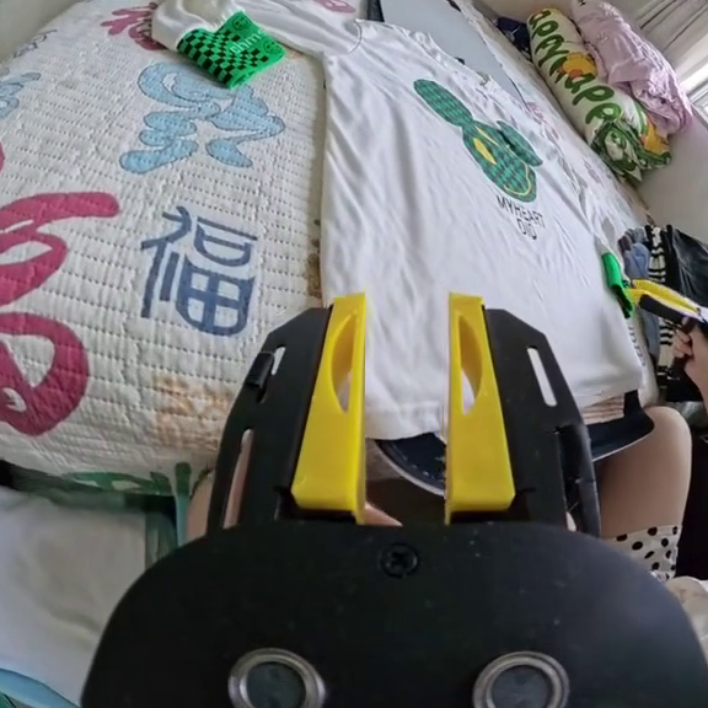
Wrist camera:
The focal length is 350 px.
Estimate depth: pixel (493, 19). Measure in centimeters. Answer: Approximately 165.6 cm
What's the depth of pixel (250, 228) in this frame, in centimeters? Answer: Approximately 34.7 cm
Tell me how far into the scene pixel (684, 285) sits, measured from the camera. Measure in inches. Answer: Approximately 28.4 in
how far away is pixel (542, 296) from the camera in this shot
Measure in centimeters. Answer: Approximately 52.3 cm
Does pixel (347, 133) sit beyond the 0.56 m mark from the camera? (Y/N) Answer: N
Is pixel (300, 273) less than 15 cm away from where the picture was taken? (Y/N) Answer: N
